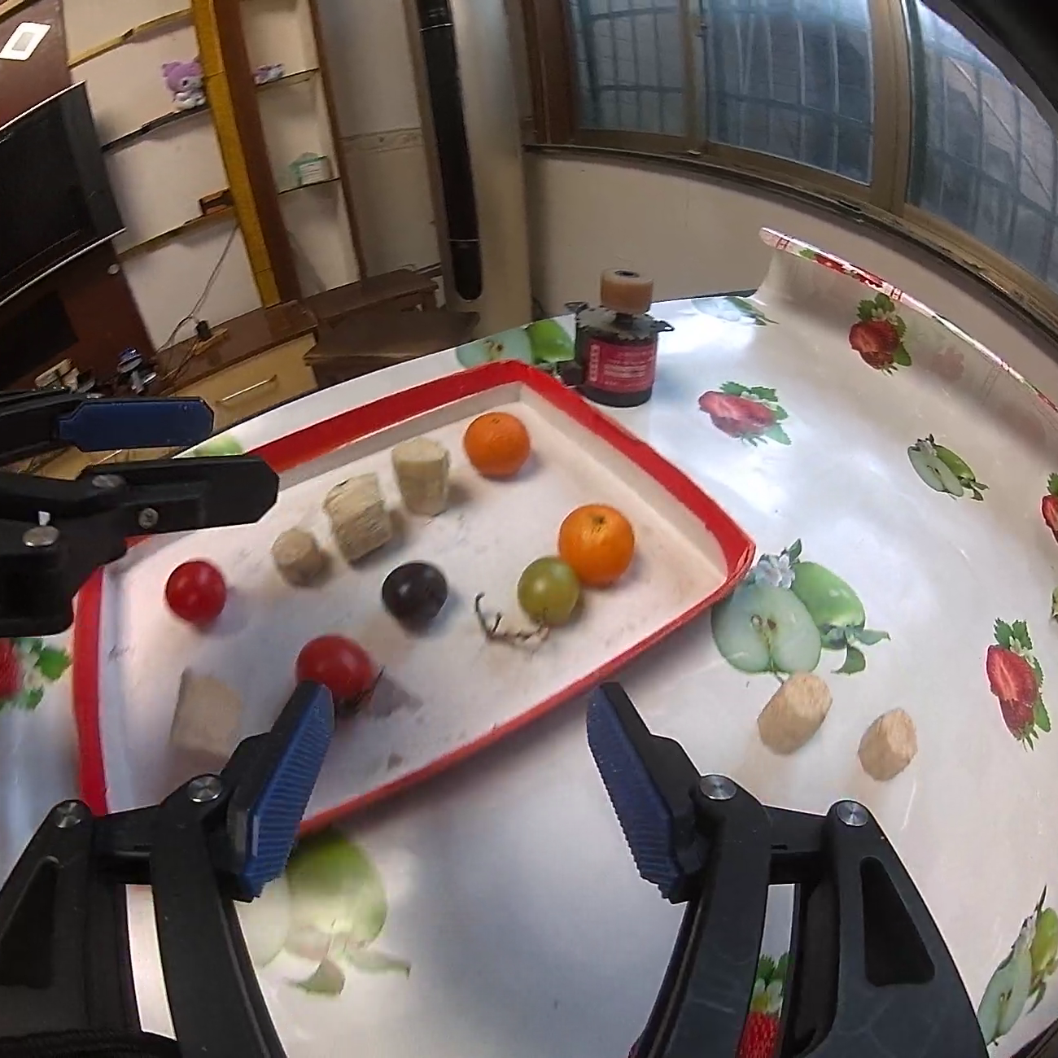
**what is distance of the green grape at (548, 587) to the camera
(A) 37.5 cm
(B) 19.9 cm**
B

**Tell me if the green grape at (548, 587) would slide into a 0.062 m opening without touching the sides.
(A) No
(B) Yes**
B

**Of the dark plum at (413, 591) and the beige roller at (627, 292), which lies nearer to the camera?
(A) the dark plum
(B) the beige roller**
A

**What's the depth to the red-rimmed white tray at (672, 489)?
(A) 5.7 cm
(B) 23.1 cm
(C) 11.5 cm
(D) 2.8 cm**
B

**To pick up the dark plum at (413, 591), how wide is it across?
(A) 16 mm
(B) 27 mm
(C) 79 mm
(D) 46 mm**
B

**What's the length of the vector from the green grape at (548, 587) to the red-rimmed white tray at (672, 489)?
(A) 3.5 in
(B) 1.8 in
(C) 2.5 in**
A

